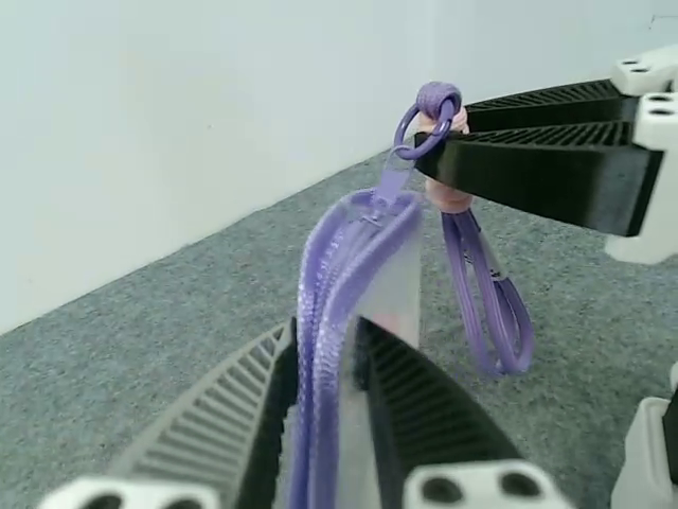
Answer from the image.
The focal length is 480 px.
How far back from the lens is pixel (212, 350)? [inches] Number only. Answer: 17.0
Tell me which of pixel (148, 177) and pixel (65, 74) is more distant from the lens. Answer: pixel (148, 177)
Which object lies further away from the lens, pixel (449, 138) or pixel (238, 287)? Answer: pixel (238, 287)
Give me the depth of pixel (64, 392). [inches] Number only. Answer: 16.0
Is pixel (410, 396) more than 3 inches from where the picture was taken? Answer: Yes.
